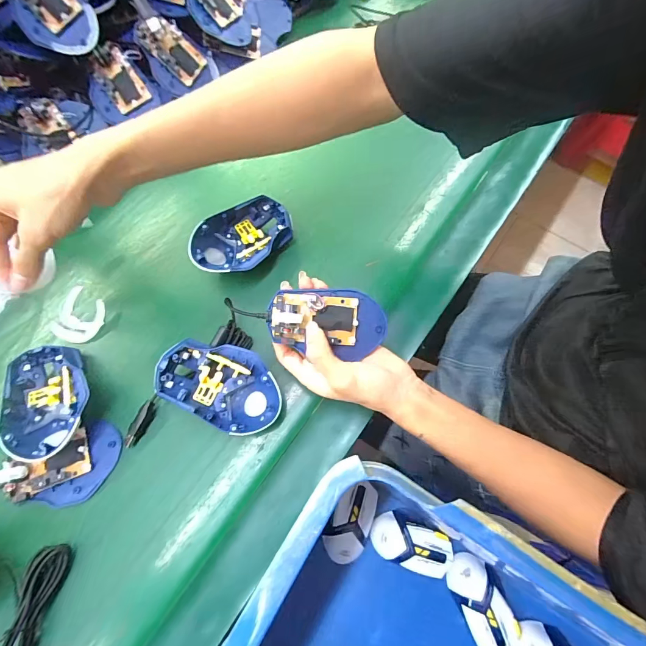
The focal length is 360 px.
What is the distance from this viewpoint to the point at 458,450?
31.2 centimetres

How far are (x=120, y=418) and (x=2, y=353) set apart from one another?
166mm

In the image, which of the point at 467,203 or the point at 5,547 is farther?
the point at 467,203

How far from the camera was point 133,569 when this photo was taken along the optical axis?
1.067 ft

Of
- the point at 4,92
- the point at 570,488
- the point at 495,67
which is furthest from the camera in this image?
the point at 4,92

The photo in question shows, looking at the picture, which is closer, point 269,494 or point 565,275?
point 269,494

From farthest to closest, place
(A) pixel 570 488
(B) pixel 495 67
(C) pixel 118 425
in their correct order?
(C) pixel 118 425
(A) pixel 570 488
(B) pixel 495 67

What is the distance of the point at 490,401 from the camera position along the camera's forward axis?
449mm

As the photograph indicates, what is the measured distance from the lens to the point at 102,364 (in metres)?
0.388

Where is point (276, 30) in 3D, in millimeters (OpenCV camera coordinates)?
(-70, -441, 536)

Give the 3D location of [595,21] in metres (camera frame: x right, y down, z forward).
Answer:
(0.146, -0.162, 0.191)

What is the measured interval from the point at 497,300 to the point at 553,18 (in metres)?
0.338

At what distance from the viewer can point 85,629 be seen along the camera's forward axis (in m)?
0.307

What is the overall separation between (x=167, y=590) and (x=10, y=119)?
0.543 meters

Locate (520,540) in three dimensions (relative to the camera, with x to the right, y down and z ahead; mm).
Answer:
(142, 157, 257)

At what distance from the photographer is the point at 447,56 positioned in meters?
0.232

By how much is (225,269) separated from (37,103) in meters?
0.319

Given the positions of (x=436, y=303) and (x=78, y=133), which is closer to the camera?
(x=436, y=303)

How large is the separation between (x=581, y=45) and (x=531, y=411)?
0.342 m

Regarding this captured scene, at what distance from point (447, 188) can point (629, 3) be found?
0.278 meters

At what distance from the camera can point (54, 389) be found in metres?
0.356

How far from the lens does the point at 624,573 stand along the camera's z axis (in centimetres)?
28.2

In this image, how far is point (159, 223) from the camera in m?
0.450
